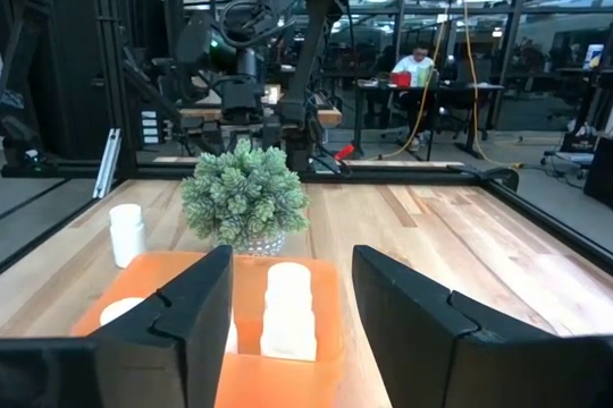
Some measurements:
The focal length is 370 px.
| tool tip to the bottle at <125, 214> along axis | 12.1 in. |
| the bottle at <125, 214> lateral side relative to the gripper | Left. |
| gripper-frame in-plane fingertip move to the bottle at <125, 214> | 6.9 in left; 4.3 in down. |
